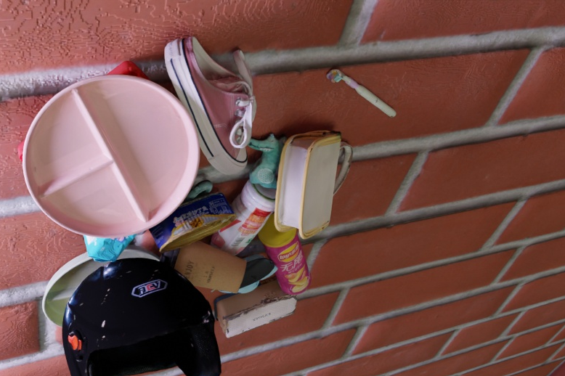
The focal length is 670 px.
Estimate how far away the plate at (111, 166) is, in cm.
86.7
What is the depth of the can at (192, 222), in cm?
108.1
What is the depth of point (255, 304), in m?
1.38
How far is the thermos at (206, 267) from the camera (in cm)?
114.6
